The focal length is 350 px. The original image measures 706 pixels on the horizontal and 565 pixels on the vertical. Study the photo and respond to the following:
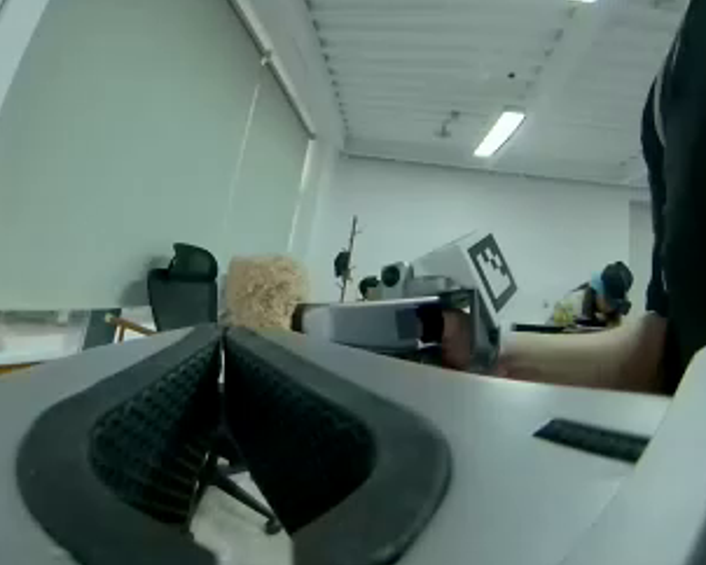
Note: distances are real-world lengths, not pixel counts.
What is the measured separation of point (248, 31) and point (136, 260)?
5.882ft

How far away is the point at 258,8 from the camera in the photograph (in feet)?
5.972

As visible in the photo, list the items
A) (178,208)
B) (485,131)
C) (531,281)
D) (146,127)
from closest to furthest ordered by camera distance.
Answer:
(146,127), (178,208), (485,131), (531,281)

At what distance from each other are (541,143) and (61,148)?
4813 mm

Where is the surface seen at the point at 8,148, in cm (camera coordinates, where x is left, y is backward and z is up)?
(96.4, -63.7, 31.7)

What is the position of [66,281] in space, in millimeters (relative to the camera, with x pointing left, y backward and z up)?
(1009, -1042, -71)

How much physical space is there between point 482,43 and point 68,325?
3.478 m

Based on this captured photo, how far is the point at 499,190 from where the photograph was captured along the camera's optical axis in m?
4.783

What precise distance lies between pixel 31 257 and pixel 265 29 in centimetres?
220.1

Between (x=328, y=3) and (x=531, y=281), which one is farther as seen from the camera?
(x=531, y=281)

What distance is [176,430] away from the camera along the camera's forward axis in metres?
0.086

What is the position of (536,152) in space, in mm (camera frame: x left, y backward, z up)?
(-2412, -4439, 1448)

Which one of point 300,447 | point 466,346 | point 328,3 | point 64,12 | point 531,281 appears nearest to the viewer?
point 300,447

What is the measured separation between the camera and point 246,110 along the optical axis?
7.374 ft

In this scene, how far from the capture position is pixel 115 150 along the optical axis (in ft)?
3.609

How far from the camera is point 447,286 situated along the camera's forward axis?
283mm

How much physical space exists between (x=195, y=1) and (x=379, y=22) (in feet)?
5.279

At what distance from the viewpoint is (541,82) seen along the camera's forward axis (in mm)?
2995

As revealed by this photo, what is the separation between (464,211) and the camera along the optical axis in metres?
4.778

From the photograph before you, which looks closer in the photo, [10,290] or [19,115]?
[19,115]

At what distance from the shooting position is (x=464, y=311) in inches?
10.84

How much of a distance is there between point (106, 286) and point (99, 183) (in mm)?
456

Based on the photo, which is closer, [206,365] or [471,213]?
[206,365]
